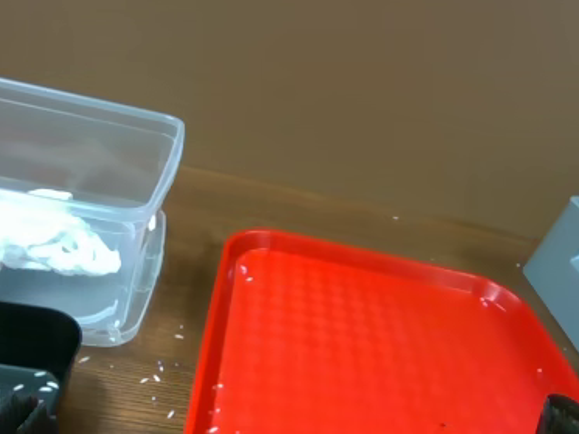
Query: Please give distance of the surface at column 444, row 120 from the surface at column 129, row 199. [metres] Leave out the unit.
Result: 0.372
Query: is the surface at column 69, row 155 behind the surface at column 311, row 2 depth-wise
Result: No
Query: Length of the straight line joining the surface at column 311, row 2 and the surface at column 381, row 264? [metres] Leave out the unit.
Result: 0.280
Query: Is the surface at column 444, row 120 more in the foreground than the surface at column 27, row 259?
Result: No
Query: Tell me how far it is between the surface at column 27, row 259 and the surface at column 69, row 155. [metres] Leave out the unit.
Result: 0.128
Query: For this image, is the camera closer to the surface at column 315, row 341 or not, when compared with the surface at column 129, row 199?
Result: Yes
